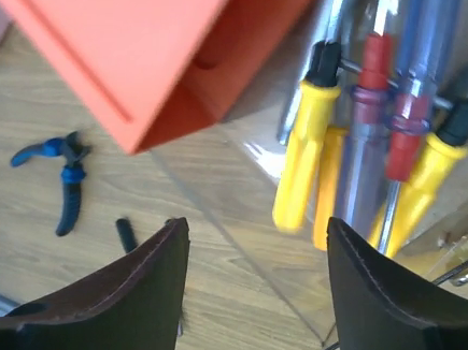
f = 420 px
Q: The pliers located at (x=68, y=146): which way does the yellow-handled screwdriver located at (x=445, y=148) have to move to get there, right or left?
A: left
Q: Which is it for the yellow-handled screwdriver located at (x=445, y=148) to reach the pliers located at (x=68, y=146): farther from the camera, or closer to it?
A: farther
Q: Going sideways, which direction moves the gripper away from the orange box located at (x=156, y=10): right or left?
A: right
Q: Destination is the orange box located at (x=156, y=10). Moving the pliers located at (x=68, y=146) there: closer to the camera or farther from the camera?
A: closer
